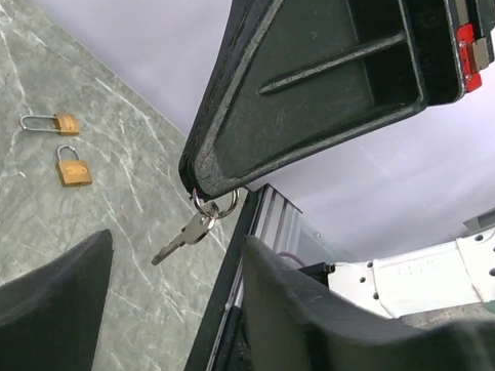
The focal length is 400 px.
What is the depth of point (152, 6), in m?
0.601
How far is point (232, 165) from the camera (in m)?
0.117
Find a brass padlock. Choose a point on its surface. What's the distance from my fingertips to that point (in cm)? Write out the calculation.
Where the fingertips would meet: at (176, 243), depth ≈ 14.9 cm
Brass padlock: at (74, 171), depth ≈ 48.8 cm
Ahead = object depth − fingertip depth = 48.8 − 14.9 = 33.9 cm
Right of the fingertips ≈ -13.8 cm
Down from the fingertips ≈ -4.6 cm
Total distance = √(ahead² + right² + down²) = √(33.9² + (-13.8)² + (-4.6)²) = 36.9 cm
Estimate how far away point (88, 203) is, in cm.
49.0
